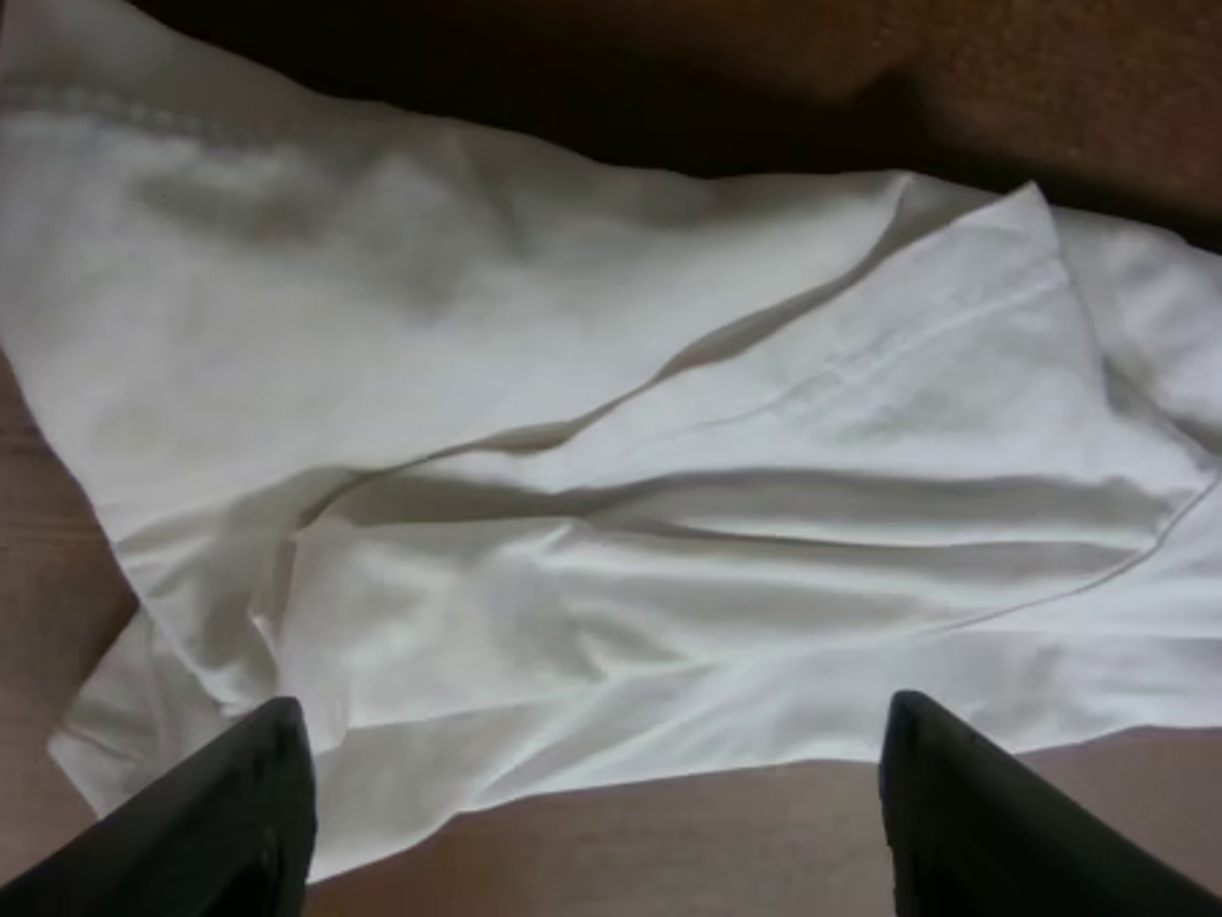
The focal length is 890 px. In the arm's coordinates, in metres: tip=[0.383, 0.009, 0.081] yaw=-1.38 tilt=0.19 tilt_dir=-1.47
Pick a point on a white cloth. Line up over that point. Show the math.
White cloth: pixel (597, 463)
Spot straight below the gripper: (522, 428)
Error right in the image ≈ 0.014 m
Error up in the image ≈ -0.010 m
Image right, in the arm's axes = (cos(yaw), sin(yaw)) = (cos(-1.38), sin(-1.38)) = (0.190, -0.982)
Image up, in the arm's axes = (-sin(yaw), cos(yaw)) = (0.982, 0.190)
Move = error right × image right + error up × image up = 0.014 × (0.190, -0.982) + (-0.010) × (0.982, 0.190) = (-0.007, -0.016) m
New position = tip + move = (0.383, 0.009) + (-0.007, -0.016) = (0.376, -0.007) m
Distance to move = √((-0.007)² + (-0.016)²) = 0.017 m
Lined up before the move (within 0.02 m)? 0.017 < 0.02, so yes
